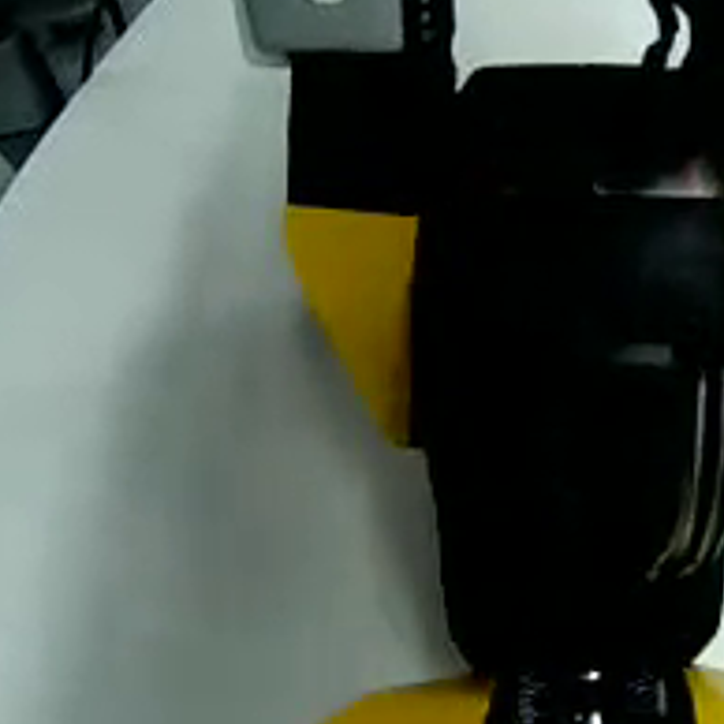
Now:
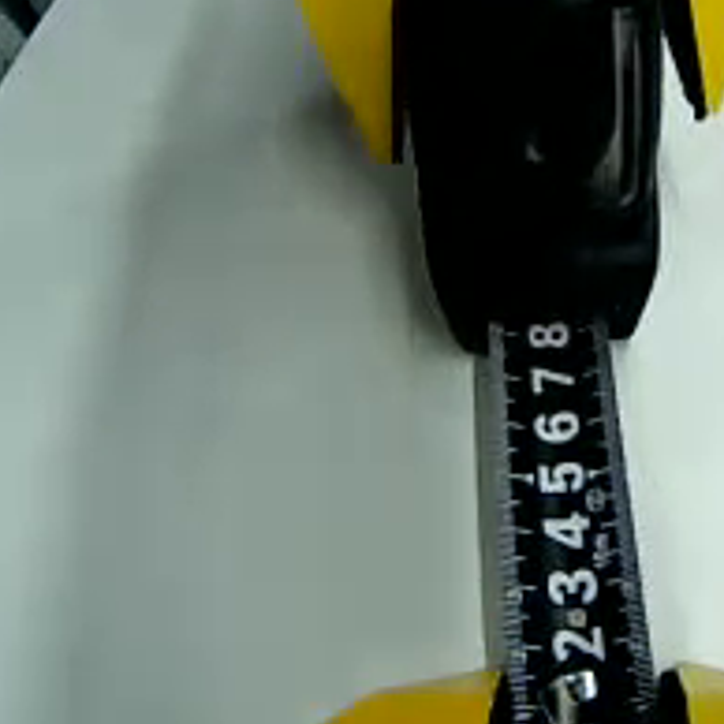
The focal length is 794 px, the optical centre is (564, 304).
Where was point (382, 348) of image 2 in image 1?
[389, 640]
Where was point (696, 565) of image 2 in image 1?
out of view
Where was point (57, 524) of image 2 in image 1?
out of view
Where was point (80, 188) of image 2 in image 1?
[58, 377]
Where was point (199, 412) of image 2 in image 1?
[182, 686]
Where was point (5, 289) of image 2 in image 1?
out of view
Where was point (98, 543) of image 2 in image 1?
out of view
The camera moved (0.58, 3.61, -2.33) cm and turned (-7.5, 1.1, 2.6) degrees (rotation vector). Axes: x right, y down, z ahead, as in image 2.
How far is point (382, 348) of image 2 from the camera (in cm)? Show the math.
Same point in image 1: (389, 640)
Lens distortion: too large to triangulate
Depth by eye ≈ 16.5 cm
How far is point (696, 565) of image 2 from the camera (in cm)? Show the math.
Same point in image 1: out of view, so can't triangulate
Depth by eye ≈ 13.6 cm
